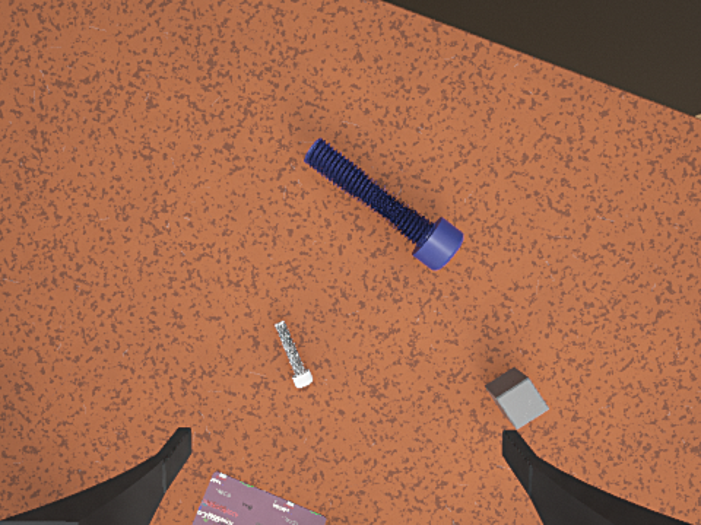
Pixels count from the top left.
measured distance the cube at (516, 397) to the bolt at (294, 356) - 145 mm.
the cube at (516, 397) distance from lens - 260 mm.
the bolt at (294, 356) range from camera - 274 mm.
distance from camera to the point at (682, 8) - 522 mm.
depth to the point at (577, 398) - 285 mm.
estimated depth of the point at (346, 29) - 276 mm.
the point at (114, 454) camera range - 285 mm.
